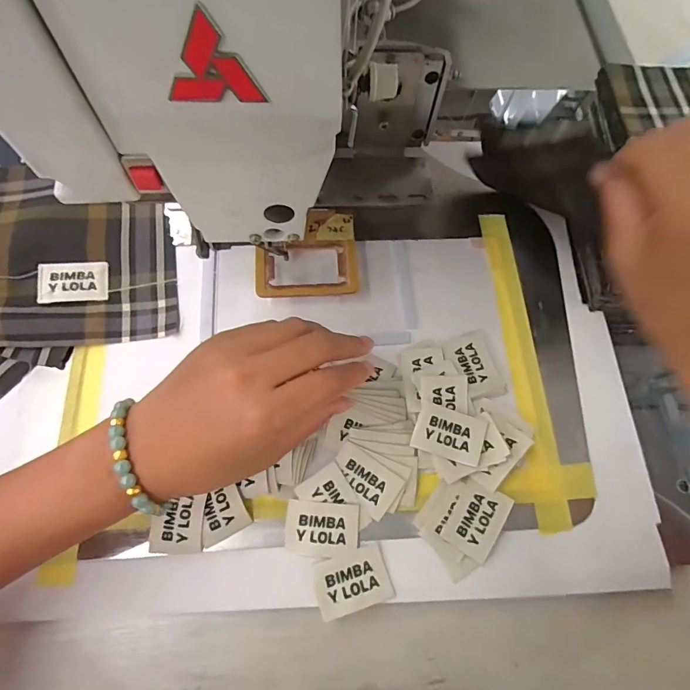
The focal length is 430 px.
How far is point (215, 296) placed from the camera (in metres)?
0.352

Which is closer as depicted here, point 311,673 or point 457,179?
point 311,673

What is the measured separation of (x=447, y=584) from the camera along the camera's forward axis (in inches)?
11.12

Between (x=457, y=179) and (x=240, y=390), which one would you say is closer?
(x=240, y=390)

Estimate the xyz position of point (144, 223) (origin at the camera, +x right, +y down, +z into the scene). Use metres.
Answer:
(-0.176, -0.106, 0.374)

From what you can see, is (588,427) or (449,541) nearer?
(449,541)

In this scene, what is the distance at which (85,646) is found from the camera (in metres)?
0.278

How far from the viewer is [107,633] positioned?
0.914ft

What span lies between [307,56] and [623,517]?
1.130 feet

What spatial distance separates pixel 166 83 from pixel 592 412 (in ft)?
1.128

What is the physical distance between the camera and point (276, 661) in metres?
0.280

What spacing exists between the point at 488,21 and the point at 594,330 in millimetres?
386

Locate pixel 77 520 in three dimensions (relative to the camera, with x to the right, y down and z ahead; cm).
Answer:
(-13.2, 8.7, 21.2)

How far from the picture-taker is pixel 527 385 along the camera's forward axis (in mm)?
334

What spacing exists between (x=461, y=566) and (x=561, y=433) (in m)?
0.124

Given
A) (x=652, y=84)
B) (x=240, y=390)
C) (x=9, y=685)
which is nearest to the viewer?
(x=240, y=390)

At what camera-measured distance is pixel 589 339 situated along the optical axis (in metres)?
0.353

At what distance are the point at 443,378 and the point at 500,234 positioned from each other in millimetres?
151

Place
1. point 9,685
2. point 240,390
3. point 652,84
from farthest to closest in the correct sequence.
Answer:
1. point 652,84
2. point 9,685
3. point 240,390

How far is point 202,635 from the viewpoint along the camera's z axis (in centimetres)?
27.9

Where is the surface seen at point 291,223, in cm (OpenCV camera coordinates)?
(-3.3, -7.5, 26.5)

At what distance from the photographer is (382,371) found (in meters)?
0.331

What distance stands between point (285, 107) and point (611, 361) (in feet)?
1.030
